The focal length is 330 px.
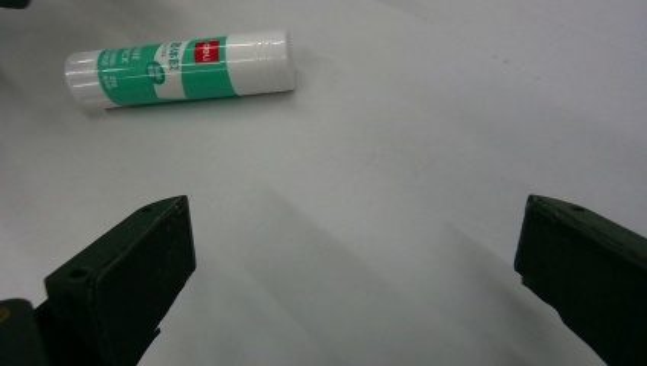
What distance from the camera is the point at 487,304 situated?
105 millimetres

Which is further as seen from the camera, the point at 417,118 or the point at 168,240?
the point at 417,118

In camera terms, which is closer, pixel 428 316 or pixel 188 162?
pixel 428 316

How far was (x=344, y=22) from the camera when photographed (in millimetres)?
174

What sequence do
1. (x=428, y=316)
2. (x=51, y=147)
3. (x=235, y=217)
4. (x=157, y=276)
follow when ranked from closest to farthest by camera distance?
(x=157, y=276) < (x=428, y=316) < (x=235, y=217) < (x=51, y=147)

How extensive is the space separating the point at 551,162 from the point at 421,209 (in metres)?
0.05

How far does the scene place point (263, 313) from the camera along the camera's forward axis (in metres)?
0.11

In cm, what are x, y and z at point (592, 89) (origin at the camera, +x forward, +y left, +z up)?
(14.0, -11.5, 4.0)

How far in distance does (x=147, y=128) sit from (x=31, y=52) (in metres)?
0.10

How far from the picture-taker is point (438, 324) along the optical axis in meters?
0.10

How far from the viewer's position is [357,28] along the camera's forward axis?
6.73 inches

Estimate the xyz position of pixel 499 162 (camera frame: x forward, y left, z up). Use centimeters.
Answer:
(12.8, -6.8, 0.8)

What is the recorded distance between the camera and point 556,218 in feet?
0.22

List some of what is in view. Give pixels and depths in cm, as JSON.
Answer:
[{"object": "green-and-white glue stick", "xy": [179, 69], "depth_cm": 13.7}]

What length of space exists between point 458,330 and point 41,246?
155 millimetres

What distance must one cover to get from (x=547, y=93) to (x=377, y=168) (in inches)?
3.23

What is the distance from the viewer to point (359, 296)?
109mm

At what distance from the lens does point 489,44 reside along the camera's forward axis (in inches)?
6.20
